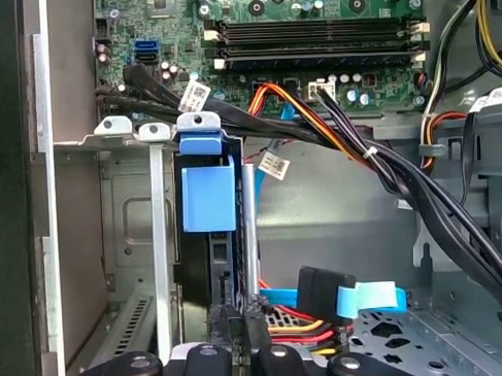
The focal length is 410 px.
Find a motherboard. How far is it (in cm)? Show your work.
Position in the image: (229, 0)
Edges: (96, 12), (423, 12)
Span in the image = 423 - 96 = 327 px
Real span: about 24.3 cm
Distance from the camera = focal length * real span / span in the image = 410 * 24.3 / 327 = 30.5 cm
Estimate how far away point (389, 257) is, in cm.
32.3
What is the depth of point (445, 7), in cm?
31.1
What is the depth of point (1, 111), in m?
0.145
